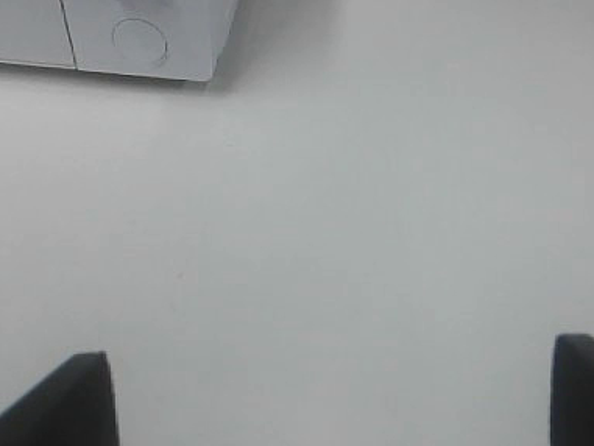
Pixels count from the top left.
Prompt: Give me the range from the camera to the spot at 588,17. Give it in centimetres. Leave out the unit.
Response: 62.6

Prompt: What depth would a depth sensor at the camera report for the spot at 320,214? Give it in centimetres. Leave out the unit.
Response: 47.7

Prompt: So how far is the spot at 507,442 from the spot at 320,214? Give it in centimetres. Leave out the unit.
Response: 17.1

